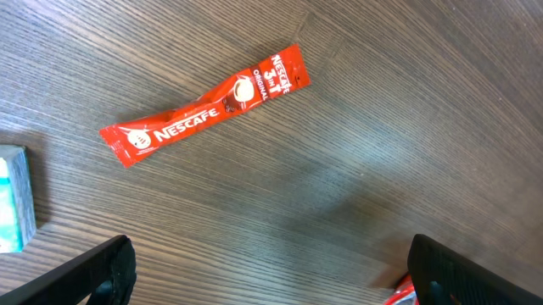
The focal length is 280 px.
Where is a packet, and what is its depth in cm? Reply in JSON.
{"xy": [277, 76], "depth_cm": 20.7}
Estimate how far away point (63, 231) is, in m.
0.221
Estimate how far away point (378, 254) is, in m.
0.334
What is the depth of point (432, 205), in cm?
32.5
